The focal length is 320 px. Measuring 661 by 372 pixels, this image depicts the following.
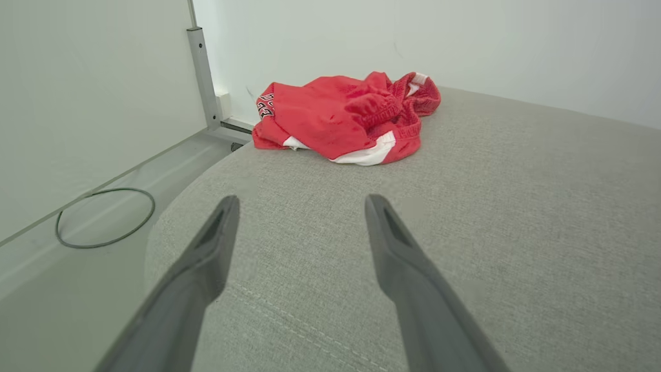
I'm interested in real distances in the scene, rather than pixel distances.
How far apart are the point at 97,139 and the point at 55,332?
0.413 meters

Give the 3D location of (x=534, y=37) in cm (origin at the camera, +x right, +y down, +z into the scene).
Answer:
(37.9, -27.7, 60.5)

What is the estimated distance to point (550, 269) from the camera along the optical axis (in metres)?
0.227

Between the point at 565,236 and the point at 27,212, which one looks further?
the point at 27,212

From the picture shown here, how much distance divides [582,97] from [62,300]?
3.482 ft

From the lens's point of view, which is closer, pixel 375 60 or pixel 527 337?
pixel 527 337

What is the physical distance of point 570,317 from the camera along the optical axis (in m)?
0.198

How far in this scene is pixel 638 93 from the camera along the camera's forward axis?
57.1 centimetres

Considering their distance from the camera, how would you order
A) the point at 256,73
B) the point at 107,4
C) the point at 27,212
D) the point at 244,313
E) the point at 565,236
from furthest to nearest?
the point at 256,73 > the point at 107,4 > the point at 27,212 > the point at 565,236 > the point at 244,313

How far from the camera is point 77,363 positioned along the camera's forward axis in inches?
17.02

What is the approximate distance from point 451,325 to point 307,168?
10.51 inches

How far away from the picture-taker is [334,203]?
0.281 meters

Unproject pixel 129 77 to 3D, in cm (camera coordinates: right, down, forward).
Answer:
(-48.1, -26.3, 69.5)

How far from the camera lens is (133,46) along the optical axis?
27.01 inches

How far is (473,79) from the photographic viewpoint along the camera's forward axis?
68.2 centimetres

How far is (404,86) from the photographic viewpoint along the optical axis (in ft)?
1.388

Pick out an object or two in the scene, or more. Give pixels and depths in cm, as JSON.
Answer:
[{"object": "garment", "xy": [344, 117], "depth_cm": 31.2}]

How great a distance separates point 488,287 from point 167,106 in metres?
0.863
